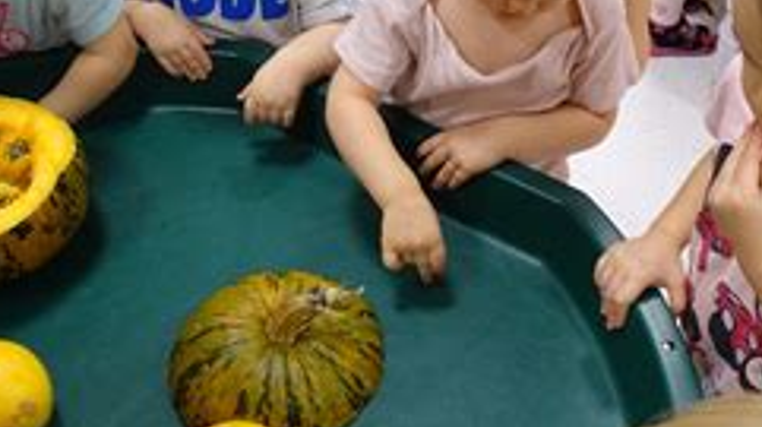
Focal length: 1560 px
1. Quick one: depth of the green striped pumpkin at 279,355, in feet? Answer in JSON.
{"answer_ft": 3.9}
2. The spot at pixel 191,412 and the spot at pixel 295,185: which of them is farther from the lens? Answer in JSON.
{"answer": "spot at pixel 295,185"}
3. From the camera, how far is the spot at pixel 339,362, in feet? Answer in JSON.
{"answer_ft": 4.0}
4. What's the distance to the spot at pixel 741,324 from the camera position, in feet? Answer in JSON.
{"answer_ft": 4.4}
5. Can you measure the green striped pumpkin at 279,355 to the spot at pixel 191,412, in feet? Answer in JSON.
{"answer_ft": 0.3}
